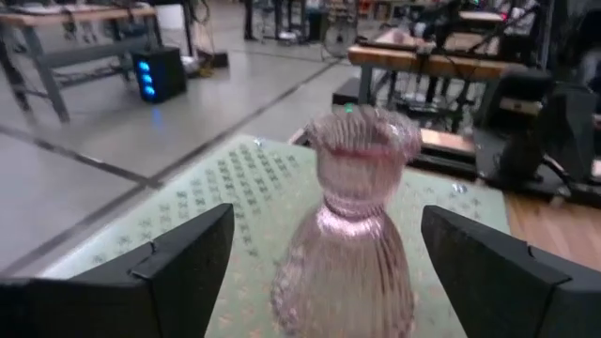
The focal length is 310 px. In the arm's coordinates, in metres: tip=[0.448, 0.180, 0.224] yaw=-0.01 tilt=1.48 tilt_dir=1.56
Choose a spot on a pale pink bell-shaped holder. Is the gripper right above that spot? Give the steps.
Pale pink bell-shaped holder: pixel (357, 225)
Spot straight below the gripper: (330, 224)
Gap right in the image ≈ 0.011 m
Gap up in the image ≈ 0.006 m
Image right, in the arm's axes = (cos(yaw), sin(yaw)) = (cos(-0.01), sin(-0.01)) = (1.000, -0.010)
Image up, in the arm's axes = (-sin(yaw), cos(yaw)) = (0.010, 1.000)
Move = gap right × image right + gap up × image up = 0.011 × (1.000, -0.010) + 0.006 × (0.010, 1.000) = (0.011, 0.006) m
Target = tip + move = (0.448, 0.180) + (0.011, 0.006) = (0.459, 0.186) m
Distance to move = √(0.011² + 0.006²) = 0.013 m
Lined up (within 0.02 m)? 0.013 < 0.02, so yes
